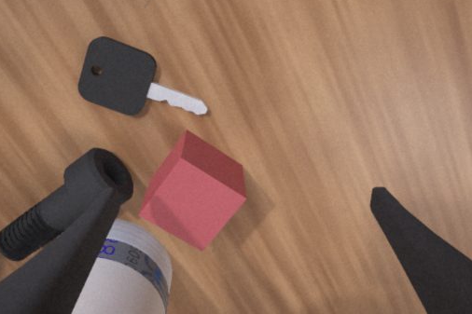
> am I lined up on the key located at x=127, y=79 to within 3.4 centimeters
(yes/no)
no
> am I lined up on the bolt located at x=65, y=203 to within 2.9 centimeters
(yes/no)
no
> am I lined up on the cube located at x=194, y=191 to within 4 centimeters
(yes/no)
yes
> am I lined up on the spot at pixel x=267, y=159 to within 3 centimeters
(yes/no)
yes
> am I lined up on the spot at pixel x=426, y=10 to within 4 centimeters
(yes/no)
no
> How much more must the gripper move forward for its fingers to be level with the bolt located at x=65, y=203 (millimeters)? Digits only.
25
